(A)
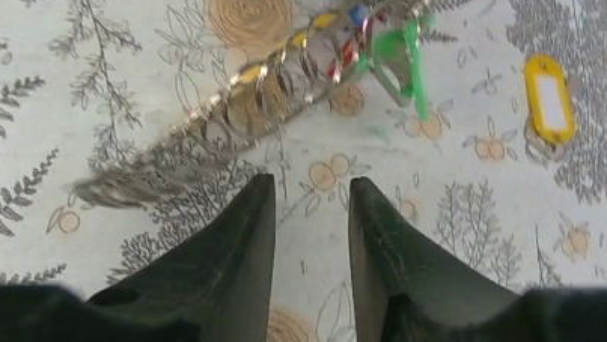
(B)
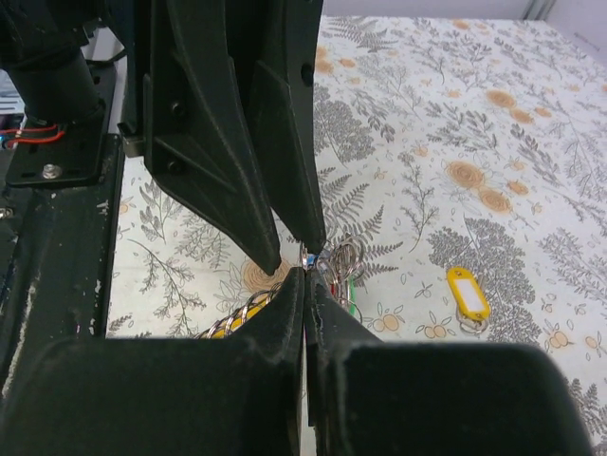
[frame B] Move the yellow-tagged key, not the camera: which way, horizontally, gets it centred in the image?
Left.
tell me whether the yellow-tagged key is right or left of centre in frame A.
Right.
